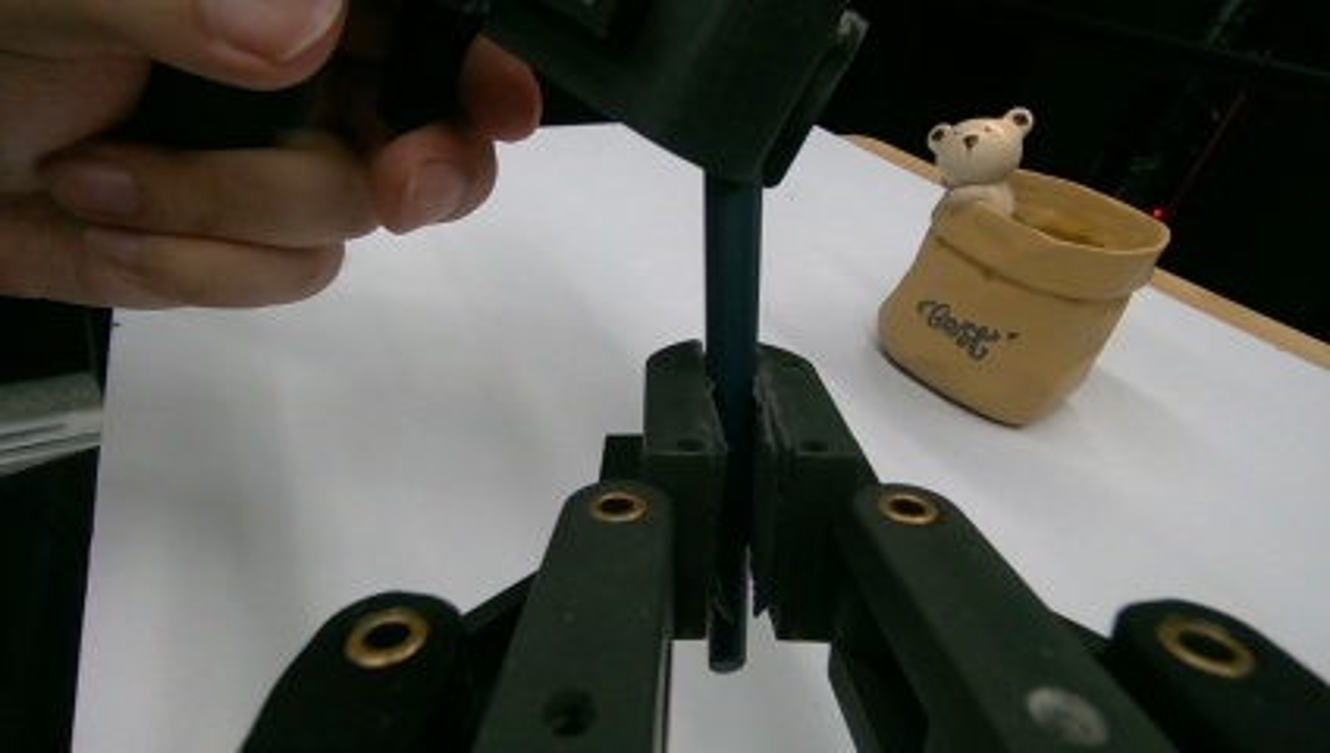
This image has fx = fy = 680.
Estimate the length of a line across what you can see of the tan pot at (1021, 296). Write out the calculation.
Actual span ≈ 9.7 cm
Edge pixels: (925, 381), (1057, 179)
Span in pixels = √((1057 - 925)² + (381 - 179)²) = 241 px
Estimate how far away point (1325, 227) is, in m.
1.336
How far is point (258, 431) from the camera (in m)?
0.217
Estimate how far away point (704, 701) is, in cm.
16.2
